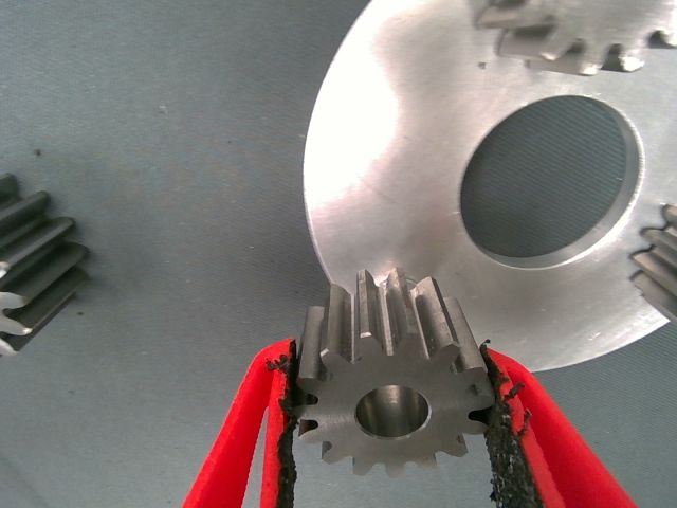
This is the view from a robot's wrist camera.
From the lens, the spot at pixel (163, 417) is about 0.171m away.
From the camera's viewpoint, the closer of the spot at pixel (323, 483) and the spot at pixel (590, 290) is the spot at pixel (590, 290).
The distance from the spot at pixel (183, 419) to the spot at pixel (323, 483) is 0.073m.
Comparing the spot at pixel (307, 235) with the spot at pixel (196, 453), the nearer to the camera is the spot at pixel (307, 235).
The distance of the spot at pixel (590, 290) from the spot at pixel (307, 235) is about 0.095m.
